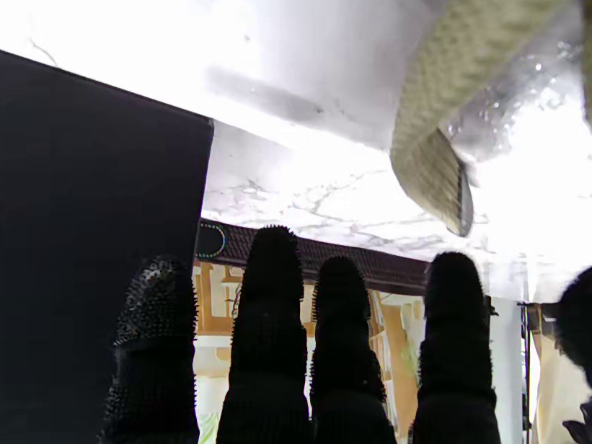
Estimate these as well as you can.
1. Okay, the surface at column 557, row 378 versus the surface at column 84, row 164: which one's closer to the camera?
the surface at column 84, row 164
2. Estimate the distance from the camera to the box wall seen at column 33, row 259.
13.2 cm
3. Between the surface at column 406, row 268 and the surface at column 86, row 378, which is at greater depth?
the surface at column 406, row 268
